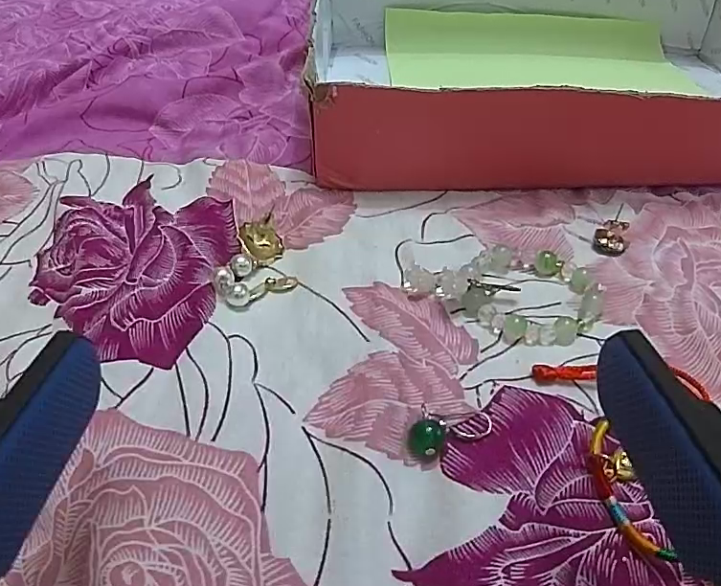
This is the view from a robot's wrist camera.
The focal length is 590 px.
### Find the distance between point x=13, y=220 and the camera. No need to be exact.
8 in, roughly.

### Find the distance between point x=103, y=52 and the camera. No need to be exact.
12 in, roughly.

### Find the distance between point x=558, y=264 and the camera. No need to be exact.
8 in, roughly.

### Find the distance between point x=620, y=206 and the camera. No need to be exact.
9 in, roughly.

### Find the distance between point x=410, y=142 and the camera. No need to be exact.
9 in, roughly.

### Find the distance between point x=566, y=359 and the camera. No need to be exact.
7 in, roughly.

